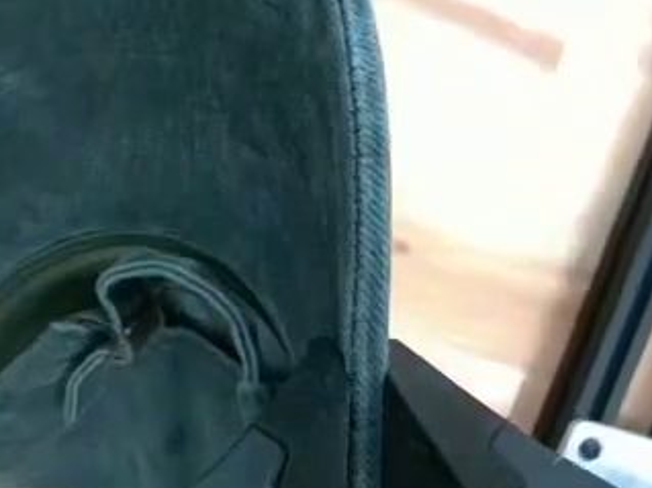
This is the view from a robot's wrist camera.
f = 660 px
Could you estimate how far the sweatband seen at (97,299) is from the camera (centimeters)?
In camera coordinates, the sweatband seen at (97,299) has a depth of 16.8 cm.
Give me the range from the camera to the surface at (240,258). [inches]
In this image, the depth of the surface at (240,258) is roughly 6.3 in.
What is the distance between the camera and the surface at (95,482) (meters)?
The range from the camera to the surface at (95,482) is 0.173 m.
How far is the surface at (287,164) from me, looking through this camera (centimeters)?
In this image, the depth of the surface at (287,164) is roughly 14.7 cm.
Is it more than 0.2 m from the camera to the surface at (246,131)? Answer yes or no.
no
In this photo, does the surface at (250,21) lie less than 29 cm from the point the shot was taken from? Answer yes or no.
yes
